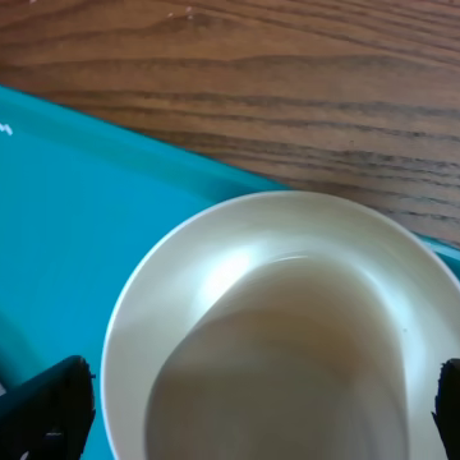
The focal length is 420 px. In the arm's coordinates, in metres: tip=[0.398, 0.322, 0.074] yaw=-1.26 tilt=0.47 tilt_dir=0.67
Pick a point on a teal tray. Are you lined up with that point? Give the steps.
Teal tray: pixel (13, 219)
Spot straight below the gripper: (297, 314)
Error right in the picture ≈ -0.138 m
Error up in the picture ≈ 0.040 m
Picture right, in the arm's axes = (cos(yaw), sin(yaw)) = (cos(-1.26), sin(-1.26)) = (0.306, -0.952)
Picture up, in the arm's axes = (-sin(yaw), cos(yaw)) = (0.952, 0.306)
Move = error right · picture right + error up · picture up = -0.138 · (0.306, -0.952) + 0.040 · (0.952, 0.306) = (-0.004, 0.144) m
New position = tip + move = (0.398, 0.322) + (-0.004, 0.144) = (0.394, 0.466) m
Distance to move = √((-0.004)² + 0.144²) = 0.144 m
Lined up (within 0.02 m)? 0.144 ≥ 0.02, so no
